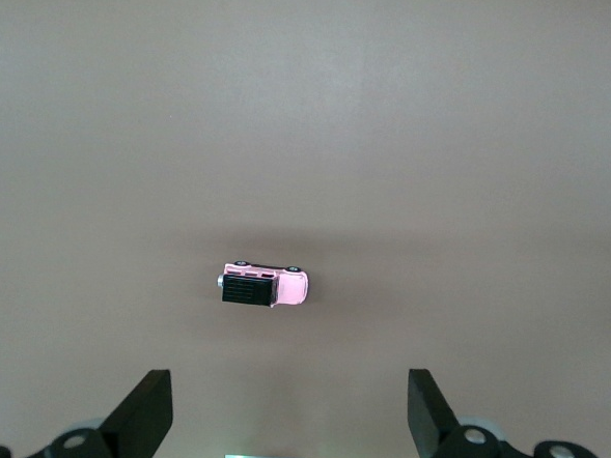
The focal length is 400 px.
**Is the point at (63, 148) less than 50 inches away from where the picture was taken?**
Yep

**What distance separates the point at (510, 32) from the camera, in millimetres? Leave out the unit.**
538

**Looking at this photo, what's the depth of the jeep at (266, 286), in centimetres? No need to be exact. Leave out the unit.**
58

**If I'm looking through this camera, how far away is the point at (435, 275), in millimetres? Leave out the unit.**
618

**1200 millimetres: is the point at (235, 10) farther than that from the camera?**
Nope

